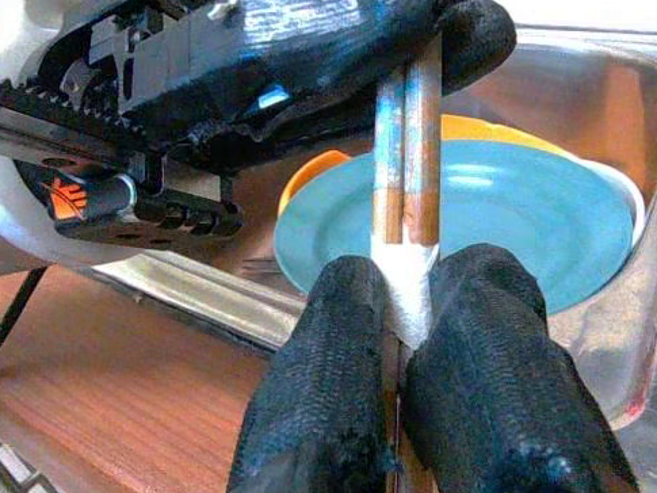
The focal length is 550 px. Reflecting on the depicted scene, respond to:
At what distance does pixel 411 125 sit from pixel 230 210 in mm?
64

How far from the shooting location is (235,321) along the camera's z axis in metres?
0.237

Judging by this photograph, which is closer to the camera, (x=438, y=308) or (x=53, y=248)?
(x=438, y=308)

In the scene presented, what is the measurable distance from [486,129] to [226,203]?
431 mm

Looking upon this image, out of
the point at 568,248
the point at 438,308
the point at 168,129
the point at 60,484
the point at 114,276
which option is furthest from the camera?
the point at 568,248

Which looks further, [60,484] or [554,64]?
[554,64]

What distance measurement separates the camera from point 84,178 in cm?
12.7

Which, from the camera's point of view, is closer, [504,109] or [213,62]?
[213,62]

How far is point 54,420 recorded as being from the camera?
0.701ft

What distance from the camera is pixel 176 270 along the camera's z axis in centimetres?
27.6

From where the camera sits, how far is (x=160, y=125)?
117 millimetres

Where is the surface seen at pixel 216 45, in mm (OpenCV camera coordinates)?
(-21, -37, 100)

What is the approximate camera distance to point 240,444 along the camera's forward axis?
65mm

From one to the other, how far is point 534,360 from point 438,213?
0.044 meters

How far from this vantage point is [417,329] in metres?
0.097

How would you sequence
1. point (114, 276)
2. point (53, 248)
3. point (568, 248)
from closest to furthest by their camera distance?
1. point (53, 248)
2. point (114, 276)
3. point (568, 248)

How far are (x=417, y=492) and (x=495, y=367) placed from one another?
0.032 meters

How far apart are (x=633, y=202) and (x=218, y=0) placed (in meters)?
0.332

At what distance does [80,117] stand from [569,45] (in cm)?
46.2

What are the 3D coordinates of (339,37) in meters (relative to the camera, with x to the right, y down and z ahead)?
(0.002, -0.035, 0.090)

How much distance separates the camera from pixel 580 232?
352 millimetres

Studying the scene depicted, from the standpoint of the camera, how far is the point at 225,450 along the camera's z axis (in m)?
0.193

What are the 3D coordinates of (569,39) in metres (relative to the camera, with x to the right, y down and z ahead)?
(0.215, -0.185, 0.463)
